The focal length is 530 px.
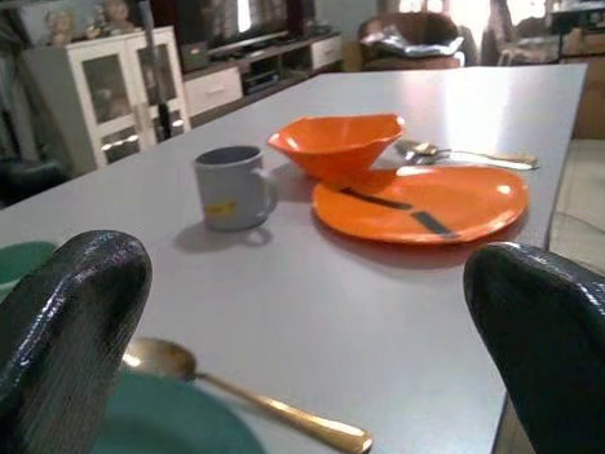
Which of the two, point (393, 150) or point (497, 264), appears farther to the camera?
point (393, 150)

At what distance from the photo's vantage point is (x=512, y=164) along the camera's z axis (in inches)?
26.30

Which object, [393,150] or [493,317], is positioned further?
[393,150]

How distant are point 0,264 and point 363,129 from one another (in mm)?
519

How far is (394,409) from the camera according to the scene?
0.321 m

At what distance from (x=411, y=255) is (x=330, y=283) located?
0.083m

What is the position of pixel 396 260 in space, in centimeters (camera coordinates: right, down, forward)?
(8.3, 3.0, 48.0)

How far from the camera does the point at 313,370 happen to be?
35.8 centimetres

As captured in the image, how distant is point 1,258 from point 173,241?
199 millimetres

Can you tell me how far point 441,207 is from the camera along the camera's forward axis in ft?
1.866

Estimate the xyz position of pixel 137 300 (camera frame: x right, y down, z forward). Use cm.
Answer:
(-3.0, 1.4, 9.5)

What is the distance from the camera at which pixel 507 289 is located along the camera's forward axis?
9.2cm

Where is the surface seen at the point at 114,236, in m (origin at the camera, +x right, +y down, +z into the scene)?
(-0.033, 0.002, 0.090)

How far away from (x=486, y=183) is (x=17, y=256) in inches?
18.92

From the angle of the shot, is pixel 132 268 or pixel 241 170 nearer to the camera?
pixel 132 268

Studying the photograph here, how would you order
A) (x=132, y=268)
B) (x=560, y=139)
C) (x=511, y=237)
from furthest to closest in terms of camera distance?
(x=560, y=139) > (x=511, y=237) > (x=132, y=268)

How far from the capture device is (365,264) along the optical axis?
482 mm

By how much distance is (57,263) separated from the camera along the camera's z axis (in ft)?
0.255

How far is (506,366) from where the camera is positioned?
95 mm

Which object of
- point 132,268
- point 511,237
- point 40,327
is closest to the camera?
point 40,327

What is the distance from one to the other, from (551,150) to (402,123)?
0.638 feet

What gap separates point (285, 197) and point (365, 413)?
374 millimetres

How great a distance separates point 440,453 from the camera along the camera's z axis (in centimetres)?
28.9
